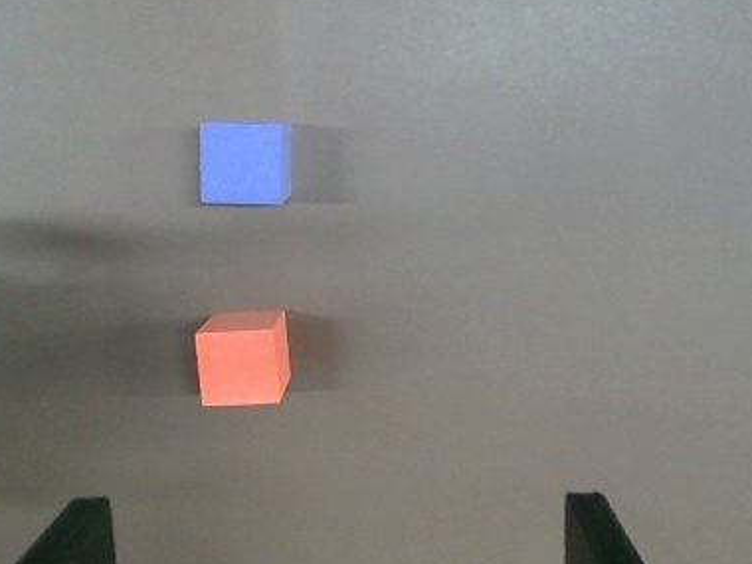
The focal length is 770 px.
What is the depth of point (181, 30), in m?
0.61
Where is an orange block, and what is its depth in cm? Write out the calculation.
Pixel: (242, 345)
Edge pixels: (240, 314), (246, 405)
Size in the image = √((246 − 240)² + (405 − 314)²) = 91 px
Actual size ≈ 7.3 cm
Depth = focal length × actual size ÷ size in the image = 770 × 7.3 ÷ 91 = 61.8 cm
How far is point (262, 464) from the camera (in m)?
0.67
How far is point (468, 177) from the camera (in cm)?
62.7
